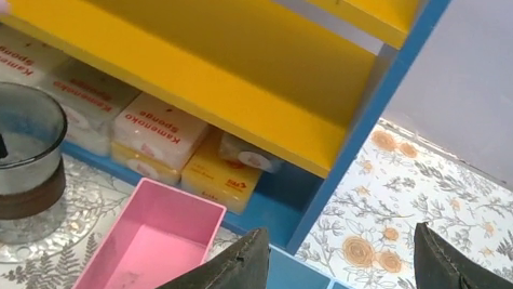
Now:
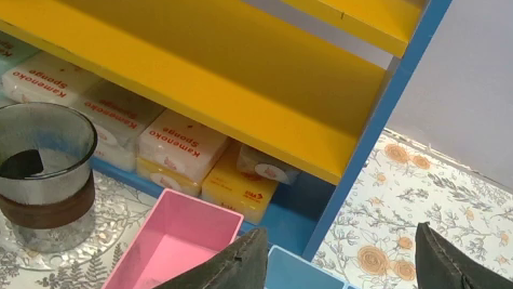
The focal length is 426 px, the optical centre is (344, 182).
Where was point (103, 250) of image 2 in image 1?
[75, 241]
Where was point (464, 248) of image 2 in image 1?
[451, 240]
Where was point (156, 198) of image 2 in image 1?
[132, 186]
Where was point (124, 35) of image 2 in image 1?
[97, 10]
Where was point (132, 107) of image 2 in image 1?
[106, 88]
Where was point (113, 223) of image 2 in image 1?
[86, 212]
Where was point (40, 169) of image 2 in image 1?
[4, 154]
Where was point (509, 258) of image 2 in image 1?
[493, 249]
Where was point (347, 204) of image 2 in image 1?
[333, 194]
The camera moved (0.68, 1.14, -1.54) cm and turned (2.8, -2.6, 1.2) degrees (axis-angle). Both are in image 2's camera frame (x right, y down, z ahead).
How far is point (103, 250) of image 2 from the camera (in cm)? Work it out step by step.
Same point in image 1: (75, 241)
Lens distortion: small
With the camera's turn undone = (75, 241) rotated by (-2.8, 2.6, -1.2) degrees = (101, 266)
Parallax in y = 266 − 250 = 16 px
Pixels from centre = 266 − 182 = 84 px
Depth = (focal length × move down − pixels from centre × move ahead) ÷ parallax = (426 × 1.14 − 84 × (-1.54)) ÷ 16 = (485.64 − (-129.36)) ÷ 16 = 615 ÷ 16 = 38.4 cm
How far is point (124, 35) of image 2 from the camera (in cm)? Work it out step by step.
Same point in image 1: (97, 10)
Lens distortion: small
With the camera's turn undone = (97, 10) rotated by (-2.8, 2.6, -1.2) degrees = (123, 42)
Parallax in y = 42 − 35 = 7 px, too small to triangulate
Depth by eye ≈ 38.3 cm
